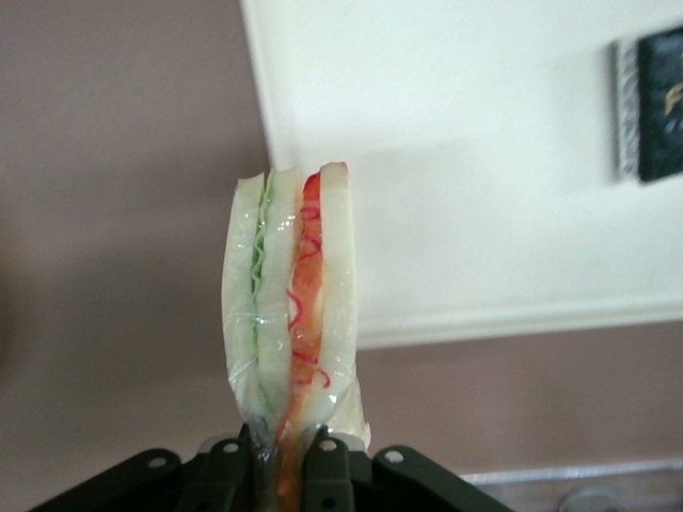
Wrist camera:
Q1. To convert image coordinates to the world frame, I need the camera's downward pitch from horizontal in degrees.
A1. 68

